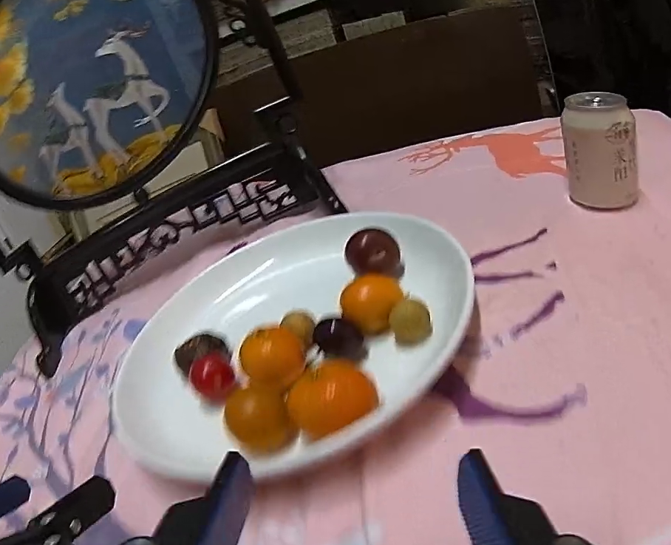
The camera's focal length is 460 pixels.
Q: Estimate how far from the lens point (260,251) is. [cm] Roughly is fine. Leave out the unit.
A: 40
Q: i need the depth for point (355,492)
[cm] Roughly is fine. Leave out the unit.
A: 20
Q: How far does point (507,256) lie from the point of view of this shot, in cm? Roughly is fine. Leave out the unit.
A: 32
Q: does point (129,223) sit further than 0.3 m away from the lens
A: Yes.
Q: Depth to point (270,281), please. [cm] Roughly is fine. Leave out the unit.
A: 39
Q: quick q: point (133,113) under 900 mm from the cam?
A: Yes.
